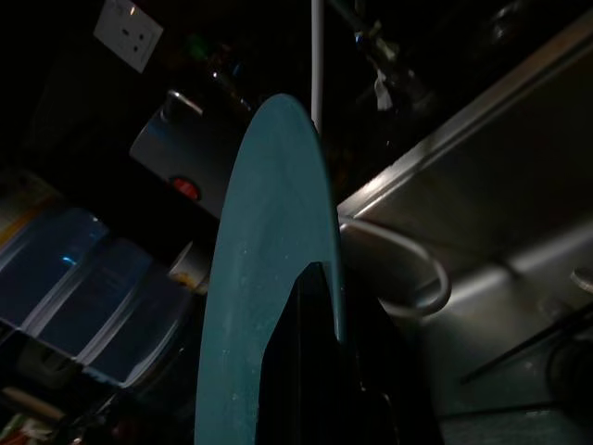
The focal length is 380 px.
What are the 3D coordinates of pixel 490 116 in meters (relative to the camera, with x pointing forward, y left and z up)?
(0.382, -0.198, 0.098)

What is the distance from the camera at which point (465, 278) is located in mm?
498

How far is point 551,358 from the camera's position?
38.4 cm

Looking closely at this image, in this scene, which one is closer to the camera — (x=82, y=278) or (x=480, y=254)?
(x=480, y=254)

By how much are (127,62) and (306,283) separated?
0.564m

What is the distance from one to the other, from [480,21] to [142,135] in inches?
16.54

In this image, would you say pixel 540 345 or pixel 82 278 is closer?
pixel 540 345

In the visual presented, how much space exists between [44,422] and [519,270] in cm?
101.2

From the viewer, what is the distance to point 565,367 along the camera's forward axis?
37.0 cm

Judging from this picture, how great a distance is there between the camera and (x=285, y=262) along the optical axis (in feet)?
0.538

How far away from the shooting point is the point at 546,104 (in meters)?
0.361

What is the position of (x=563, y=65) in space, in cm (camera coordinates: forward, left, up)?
(34.1, -24.4, 13.3)

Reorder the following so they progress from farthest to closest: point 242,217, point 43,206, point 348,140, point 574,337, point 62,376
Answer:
point 62,376 → point 43,206 → point 348,140 → point 574,337 → point 242,217

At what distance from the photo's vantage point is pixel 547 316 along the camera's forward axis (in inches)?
16.15

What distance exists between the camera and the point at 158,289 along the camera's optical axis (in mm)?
702

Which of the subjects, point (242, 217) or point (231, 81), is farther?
point (231, 81)

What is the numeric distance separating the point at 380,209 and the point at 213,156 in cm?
21.9

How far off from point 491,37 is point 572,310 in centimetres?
30.7

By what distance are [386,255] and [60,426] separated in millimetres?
857

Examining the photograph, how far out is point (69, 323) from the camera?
0.635m

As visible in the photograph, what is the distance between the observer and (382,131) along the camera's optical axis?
1.658ft

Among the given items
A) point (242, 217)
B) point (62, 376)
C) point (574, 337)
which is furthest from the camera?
point (62, 376)

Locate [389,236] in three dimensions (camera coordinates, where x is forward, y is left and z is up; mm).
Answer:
(472, -117, -31)
